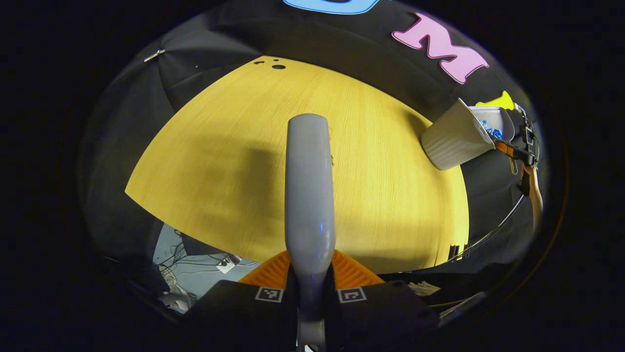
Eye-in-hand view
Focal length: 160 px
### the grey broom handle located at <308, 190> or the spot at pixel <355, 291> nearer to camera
The spot at pixel <355, 291> is in front.

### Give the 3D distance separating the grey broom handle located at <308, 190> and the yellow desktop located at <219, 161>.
Approximately 22.2 cm.

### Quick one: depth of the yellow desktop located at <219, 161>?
Around 24.9 cm.

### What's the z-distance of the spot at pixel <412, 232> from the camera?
The spot at pixel <412, 232> sits about 30.3 cm away.

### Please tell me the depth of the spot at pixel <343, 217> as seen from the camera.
27.4 cm.

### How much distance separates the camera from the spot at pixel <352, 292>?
That's 6.2 cm.

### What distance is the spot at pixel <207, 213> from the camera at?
It's 21.0 cm away.

